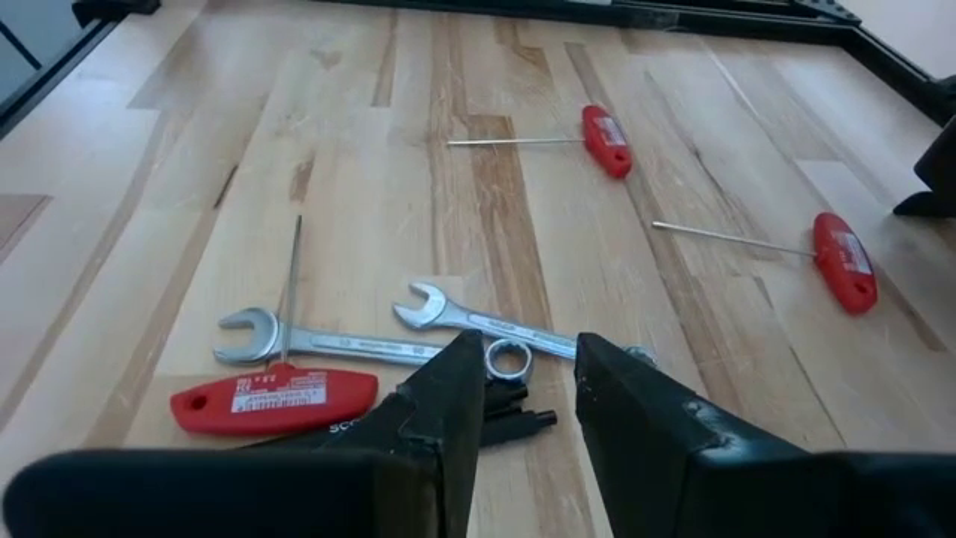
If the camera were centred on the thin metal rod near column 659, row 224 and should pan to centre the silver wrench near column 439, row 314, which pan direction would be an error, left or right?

Right.

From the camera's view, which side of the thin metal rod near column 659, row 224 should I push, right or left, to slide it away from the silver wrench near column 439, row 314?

Left.

